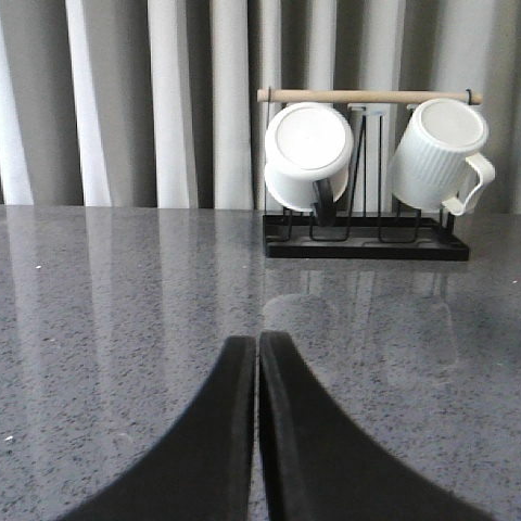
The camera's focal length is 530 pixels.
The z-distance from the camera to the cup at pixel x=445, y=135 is 0.519 metres.
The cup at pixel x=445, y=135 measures 0.097 metres across.
